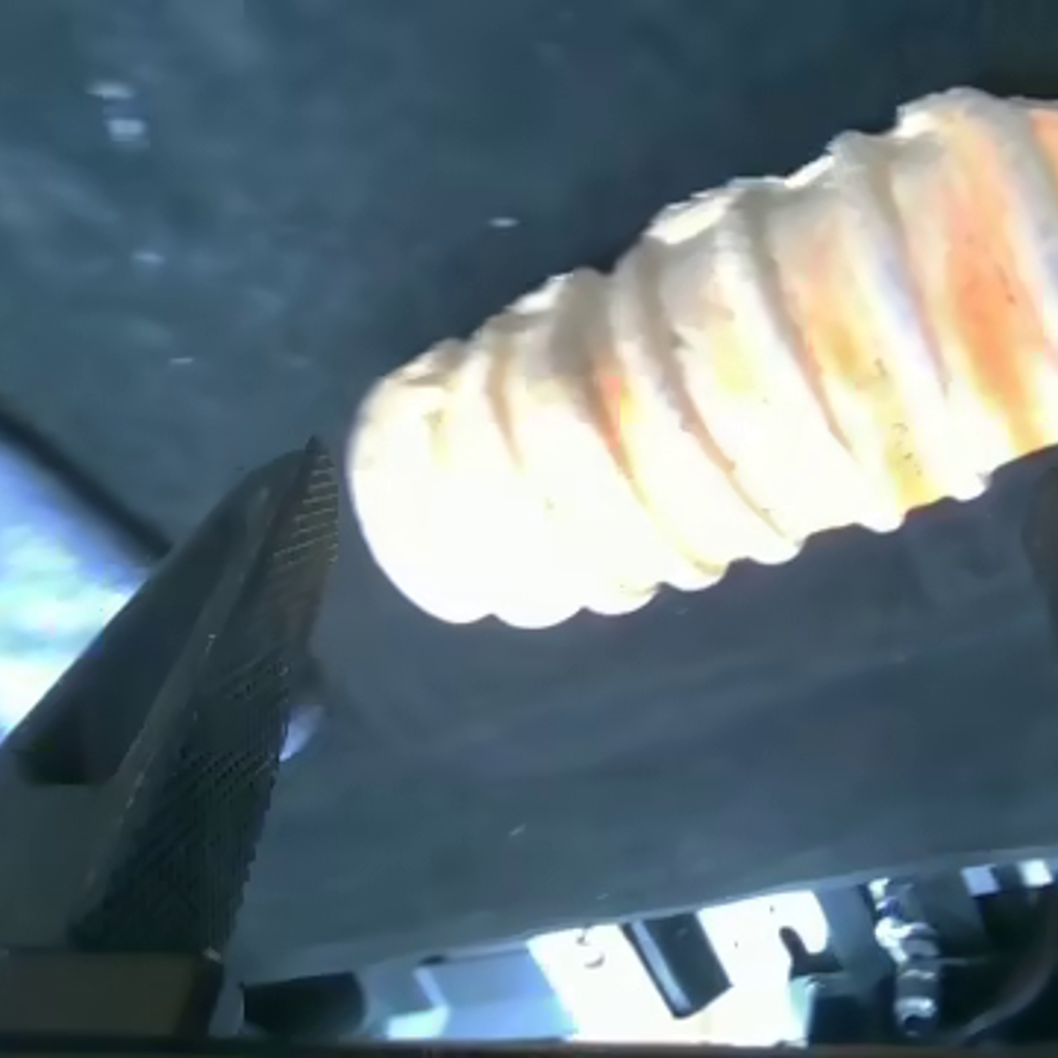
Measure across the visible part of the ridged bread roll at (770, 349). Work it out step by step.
Real size ≈ 5.6 cm
Endpoints: (705, 194), (845, 525)
Size in the image = √((845 - 705)² + (525 - 194)²) = 359 px
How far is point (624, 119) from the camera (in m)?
0.144
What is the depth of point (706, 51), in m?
0.136
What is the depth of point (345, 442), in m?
0.199
